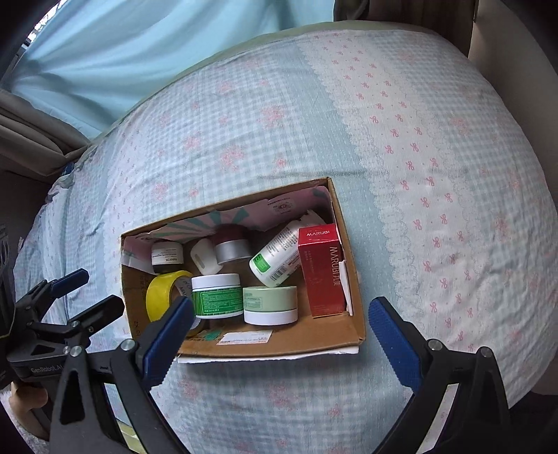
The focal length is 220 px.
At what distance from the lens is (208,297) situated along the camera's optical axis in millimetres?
251

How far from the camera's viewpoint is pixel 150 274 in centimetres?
30.8

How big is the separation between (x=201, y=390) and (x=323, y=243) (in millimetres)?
338

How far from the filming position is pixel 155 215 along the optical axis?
374mm

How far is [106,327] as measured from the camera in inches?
15.12

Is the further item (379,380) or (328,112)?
(328,112)

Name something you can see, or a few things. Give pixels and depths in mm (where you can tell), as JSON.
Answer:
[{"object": "red carton", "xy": [323, 269], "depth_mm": 215}, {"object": "light blue curtain", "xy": [140, 52]}, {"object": "yellow tape roll", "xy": [159, 293], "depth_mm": 243}, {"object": "black-and-white jar", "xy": [167, 257], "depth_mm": 296}, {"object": "open cardboard box", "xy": [356, 325], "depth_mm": 184}, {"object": "green-labelled jar", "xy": [217, 295], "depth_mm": 253}]

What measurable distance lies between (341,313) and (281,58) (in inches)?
20.32

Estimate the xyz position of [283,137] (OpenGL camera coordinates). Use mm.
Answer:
(5, 167, -325)

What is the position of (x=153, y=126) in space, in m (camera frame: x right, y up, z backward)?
(-0.324, 0.289, -0.426)

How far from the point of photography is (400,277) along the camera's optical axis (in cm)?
25.8

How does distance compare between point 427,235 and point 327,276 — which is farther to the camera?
point 427,235

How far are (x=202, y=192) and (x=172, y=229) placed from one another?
0.10 metres

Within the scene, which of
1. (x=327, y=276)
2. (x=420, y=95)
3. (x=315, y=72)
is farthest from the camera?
(x=315, y=72)

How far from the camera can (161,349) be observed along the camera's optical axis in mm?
75

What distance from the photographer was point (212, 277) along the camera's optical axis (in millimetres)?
257

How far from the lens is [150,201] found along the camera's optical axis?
0.38 meters

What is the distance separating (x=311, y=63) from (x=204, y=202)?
0.36 m
